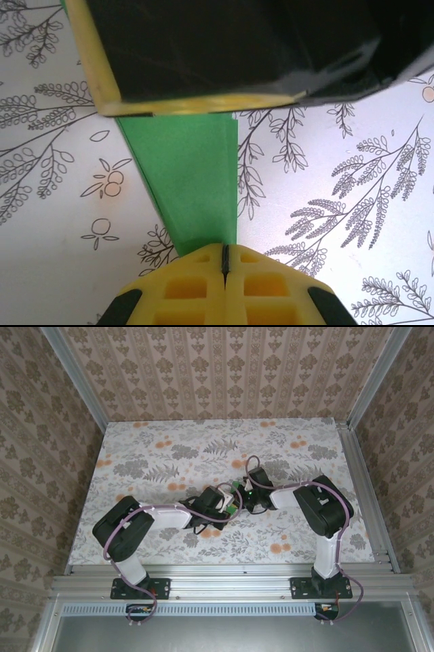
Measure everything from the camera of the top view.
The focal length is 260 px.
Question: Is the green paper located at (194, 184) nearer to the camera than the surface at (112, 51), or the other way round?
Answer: The surface at (112, 51)

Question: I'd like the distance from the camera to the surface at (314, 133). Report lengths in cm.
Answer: Approx. 11.1 centimeters

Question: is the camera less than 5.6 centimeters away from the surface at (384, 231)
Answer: No

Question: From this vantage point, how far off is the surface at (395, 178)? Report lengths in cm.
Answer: Approx. 11.9 centimeters

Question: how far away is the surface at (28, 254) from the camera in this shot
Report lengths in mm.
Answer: Approx. 82 millimeters

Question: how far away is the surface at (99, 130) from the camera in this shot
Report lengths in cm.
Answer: Approx. 9.1 centimeters

